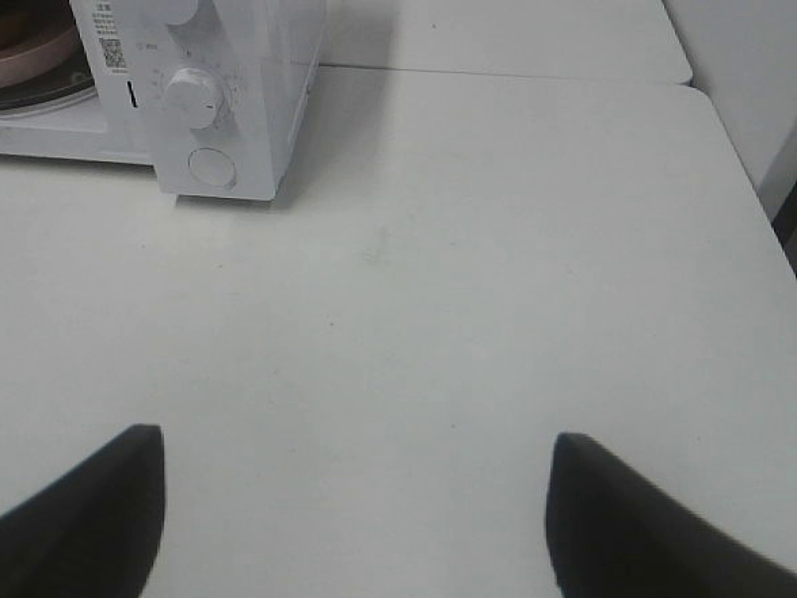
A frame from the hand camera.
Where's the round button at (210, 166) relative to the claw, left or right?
Left
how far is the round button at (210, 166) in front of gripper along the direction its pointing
41.5 cm
